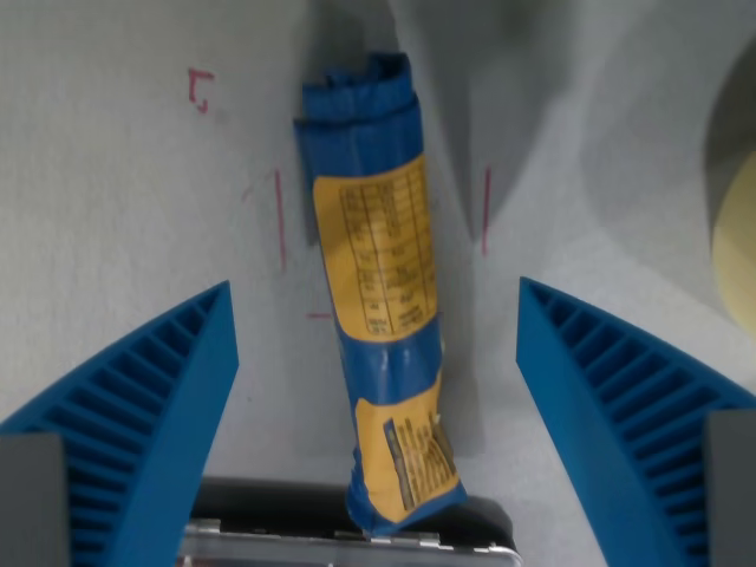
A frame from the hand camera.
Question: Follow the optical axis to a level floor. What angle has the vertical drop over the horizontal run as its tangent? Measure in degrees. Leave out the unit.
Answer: 66

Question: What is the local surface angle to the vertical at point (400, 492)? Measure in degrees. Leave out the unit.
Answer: 84

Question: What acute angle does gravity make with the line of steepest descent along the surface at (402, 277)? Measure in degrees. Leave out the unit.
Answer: 71

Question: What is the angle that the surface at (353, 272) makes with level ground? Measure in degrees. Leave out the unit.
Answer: 31

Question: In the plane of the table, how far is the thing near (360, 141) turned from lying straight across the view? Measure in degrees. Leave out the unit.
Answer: 82

